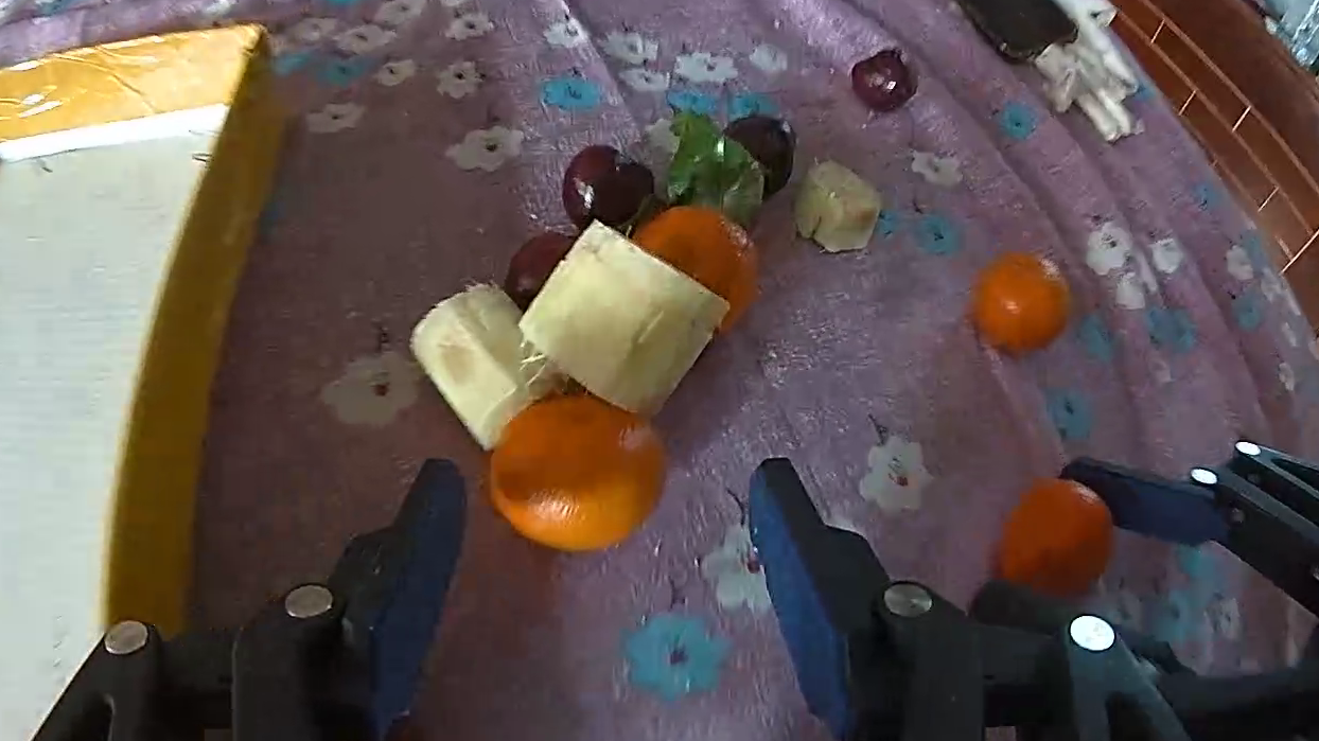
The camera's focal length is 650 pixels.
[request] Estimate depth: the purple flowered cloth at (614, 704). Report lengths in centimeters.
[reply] The camera is 12.6 centimeters from the purple flowered cloth at (614, 704).
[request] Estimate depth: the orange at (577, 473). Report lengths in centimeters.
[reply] The camera is 12.7 centimeters from the orange at (577, 473).
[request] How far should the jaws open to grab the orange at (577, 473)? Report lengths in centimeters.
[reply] Best guess: 3.6 centimeters.
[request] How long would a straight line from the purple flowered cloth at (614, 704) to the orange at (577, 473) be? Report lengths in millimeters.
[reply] 56 millimeters or so.
